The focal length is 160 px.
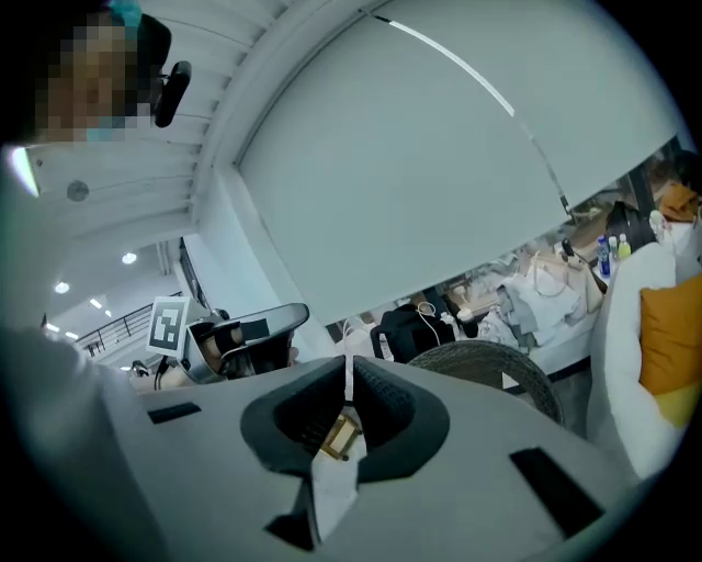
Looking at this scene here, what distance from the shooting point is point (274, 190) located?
1145mm

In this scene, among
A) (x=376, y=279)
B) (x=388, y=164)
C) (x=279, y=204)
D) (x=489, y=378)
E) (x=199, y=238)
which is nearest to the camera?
(x=489, y=378)

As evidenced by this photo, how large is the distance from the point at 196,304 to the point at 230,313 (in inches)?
87.77

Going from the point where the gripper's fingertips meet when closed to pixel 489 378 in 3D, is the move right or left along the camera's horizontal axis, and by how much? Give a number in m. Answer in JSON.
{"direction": "right", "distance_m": 0.414}

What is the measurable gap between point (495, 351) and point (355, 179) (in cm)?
96.4

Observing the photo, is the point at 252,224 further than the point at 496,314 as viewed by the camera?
Yes

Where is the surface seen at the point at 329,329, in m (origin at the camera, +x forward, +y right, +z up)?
(1.335, -0.171, -0.444)

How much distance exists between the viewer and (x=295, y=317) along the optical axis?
0.186 meters

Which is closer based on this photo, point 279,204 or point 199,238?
point 279,204

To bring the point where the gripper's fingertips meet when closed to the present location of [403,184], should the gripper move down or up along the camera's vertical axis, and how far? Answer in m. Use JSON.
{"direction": "up", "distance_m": 0.504}

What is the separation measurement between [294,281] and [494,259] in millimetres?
1335

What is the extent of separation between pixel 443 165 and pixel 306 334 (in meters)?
1.387

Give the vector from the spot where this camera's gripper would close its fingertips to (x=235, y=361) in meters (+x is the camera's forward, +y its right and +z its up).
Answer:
(0.055, -0.130, -0.048)

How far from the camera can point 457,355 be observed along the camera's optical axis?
0.432m

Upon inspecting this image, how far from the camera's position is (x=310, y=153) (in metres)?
0.908

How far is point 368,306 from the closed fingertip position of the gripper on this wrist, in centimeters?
96.9

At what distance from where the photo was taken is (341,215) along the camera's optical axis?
0.949 m

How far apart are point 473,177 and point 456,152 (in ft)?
0.452

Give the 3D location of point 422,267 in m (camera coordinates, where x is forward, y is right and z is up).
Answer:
(0.812, 0.374, 0.048)

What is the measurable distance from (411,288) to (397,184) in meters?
0.545

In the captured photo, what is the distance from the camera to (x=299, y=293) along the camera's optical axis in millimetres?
1325

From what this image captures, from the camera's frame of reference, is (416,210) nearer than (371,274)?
Yes

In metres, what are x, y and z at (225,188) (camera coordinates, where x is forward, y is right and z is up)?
(1.165, -1.108, 0.785)

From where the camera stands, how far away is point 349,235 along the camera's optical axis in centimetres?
96.6

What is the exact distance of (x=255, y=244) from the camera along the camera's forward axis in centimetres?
120.8

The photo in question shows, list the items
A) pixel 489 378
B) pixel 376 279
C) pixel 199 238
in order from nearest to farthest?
pixel 489 378 → pixel 376 279 → pixel 199 238

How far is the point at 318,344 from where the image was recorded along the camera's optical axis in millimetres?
1269
